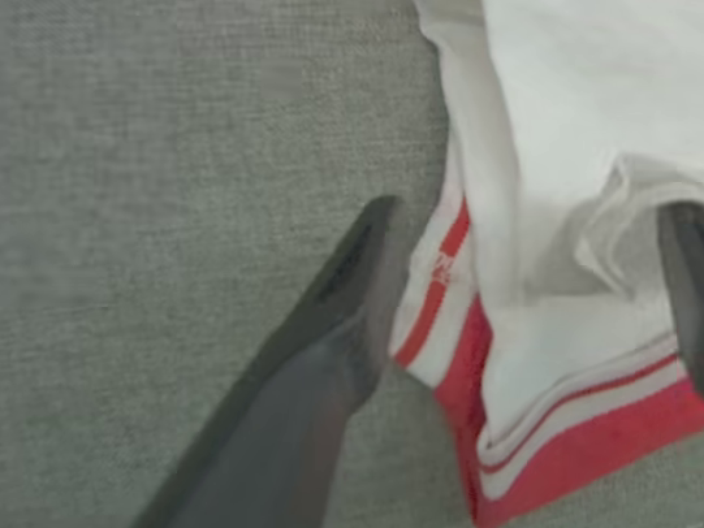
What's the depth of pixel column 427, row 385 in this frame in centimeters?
13.7 centimeters
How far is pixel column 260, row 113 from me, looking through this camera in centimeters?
13.4 centimeters
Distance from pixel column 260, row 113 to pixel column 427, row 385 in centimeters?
6.6 centimeters
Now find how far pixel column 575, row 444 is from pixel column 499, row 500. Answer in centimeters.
2.0 centimeters
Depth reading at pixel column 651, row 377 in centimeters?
13.5 centimeters
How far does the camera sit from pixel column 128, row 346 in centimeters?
13.5 centimeters
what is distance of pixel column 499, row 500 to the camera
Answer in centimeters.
13.8 centimeters
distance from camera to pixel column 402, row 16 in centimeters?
13.5 centimeters
